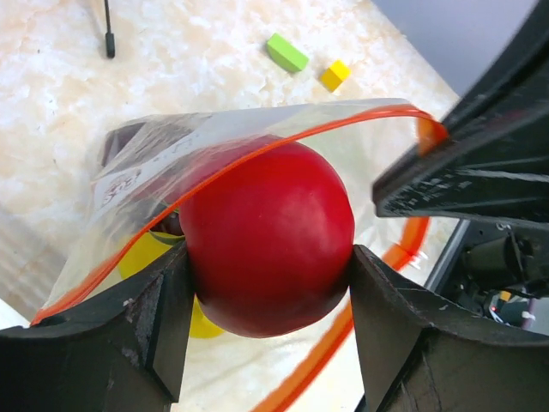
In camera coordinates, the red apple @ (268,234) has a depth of 118 millimetres.
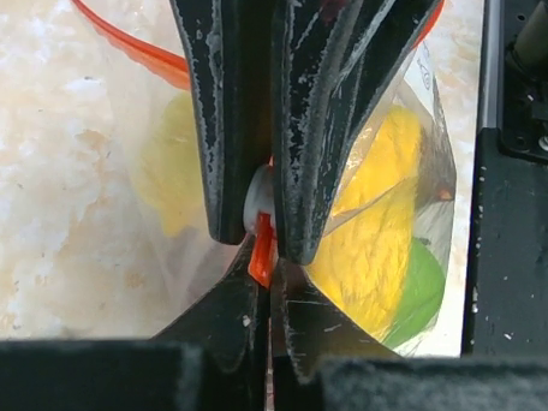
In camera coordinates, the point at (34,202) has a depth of 345 millimetres.
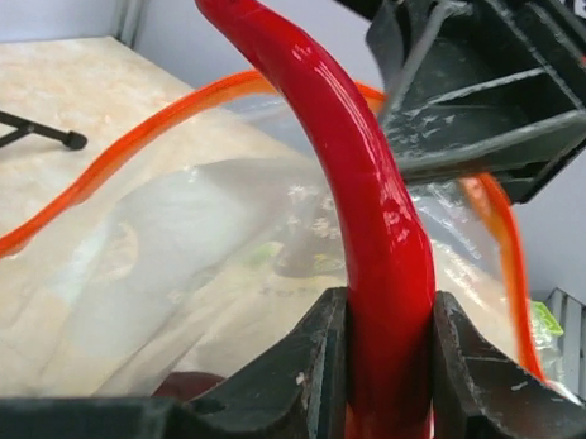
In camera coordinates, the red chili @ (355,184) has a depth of 119 millimetres.
